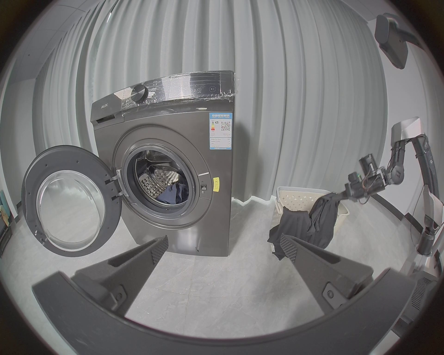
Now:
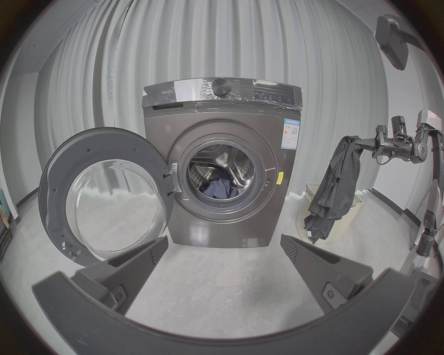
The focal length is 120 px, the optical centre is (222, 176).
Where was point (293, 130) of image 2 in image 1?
[224, 126]
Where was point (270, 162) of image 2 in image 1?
[201, 166]
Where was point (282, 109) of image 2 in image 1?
[205, 102]
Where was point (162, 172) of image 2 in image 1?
[104, 179]
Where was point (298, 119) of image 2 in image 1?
[229, 111]
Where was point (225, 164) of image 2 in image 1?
hidden
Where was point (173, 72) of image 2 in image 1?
[142, 77]
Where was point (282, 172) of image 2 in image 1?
[217, 178]
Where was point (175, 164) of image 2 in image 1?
[119, 170]
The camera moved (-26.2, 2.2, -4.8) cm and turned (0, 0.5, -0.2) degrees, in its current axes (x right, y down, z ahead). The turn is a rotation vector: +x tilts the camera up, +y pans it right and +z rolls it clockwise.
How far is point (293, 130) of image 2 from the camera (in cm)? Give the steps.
Match in image 1: (224, 126)
Lens distortion: too large to triangulate
Estimated depth ≈ 38.9 cm
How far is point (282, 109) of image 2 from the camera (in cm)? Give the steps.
Match in image 1: (205, 102)
Lens distortion: too large to triangulate
Estimated depth ≈ 35.8 cm
